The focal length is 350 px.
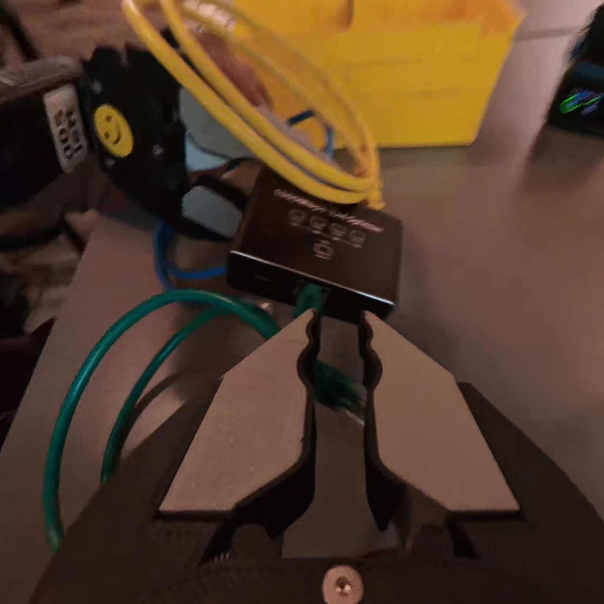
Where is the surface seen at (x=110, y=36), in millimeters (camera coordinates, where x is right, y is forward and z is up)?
(-1513, 3393, 2107)

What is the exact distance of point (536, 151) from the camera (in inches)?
14.31

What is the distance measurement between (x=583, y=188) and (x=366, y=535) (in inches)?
14.06

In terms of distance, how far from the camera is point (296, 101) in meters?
0.38

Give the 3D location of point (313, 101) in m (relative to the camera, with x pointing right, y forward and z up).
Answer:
(0.011, 0.254, 0.129)

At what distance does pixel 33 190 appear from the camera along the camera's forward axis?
7.97 inches

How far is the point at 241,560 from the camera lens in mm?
50

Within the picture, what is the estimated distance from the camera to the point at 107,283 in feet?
1.03

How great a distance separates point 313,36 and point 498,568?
0.38m

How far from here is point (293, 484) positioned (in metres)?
0.07

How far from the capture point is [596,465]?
6.54 inches

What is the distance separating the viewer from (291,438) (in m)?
0.07

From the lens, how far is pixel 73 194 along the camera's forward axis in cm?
38.5

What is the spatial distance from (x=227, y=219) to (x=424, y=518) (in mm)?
209

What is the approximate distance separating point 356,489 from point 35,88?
0.838ft

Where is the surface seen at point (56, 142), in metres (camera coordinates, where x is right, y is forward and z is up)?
(-0.127, 0.215, 0.081)

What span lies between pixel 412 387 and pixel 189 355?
19.8 cm
